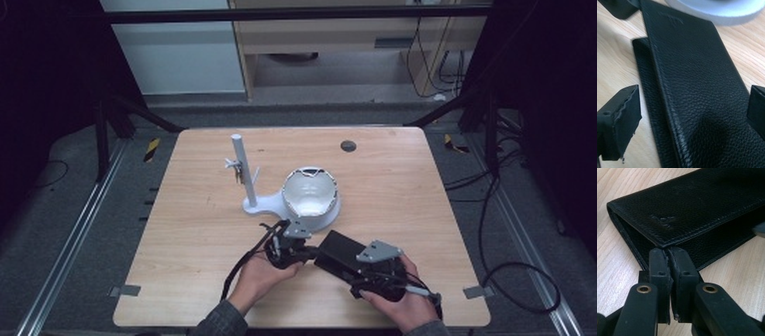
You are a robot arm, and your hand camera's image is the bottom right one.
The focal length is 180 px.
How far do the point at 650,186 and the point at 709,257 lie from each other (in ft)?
0.344

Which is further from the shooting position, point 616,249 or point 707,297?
point 616,249

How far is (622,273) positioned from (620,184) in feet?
0.346

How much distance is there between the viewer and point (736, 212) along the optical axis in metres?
0.128

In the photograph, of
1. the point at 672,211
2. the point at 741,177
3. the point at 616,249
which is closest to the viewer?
the point at 672,211

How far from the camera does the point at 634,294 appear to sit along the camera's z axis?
65 mm

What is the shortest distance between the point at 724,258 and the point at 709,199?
6.1 centimetres

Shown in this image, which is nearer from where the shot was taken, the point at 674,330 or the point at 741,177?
the point at 674,330

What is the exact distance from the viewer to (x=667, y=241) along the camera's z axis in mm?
99

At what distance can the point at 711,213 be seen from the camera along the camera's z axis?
0.411ft

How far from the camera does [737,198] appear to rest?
0.476 feet

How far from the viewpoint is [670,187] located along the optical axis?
16.2 cm

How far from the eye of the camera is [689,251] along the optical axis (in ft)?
0.537

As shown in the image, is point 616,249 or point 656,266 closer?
point 656,266

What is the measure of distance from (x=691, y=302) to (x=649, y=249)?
76 millimetres

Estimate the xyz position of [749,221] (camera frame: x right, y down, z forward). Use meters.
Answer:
(0.068, -0.031, 0.195)

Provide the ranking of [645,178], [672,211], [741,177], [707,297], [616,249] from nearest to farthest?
[707,297]
[672,211]
[616,249]
[741,177]
[645,178]

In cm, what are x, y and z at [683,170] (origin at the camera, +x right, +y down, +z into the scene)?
(0.3, -10.2, 22.3)

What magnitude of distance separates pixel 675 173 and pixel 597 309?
0.178 m

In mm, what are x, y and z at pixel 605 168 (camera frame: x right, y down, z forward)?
(-89, -99, 194)

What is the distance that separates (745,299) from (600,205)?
0.535ft

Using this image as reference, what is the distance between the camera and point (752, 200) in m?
0.143

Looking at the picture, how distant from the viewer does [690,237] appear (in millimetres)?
103
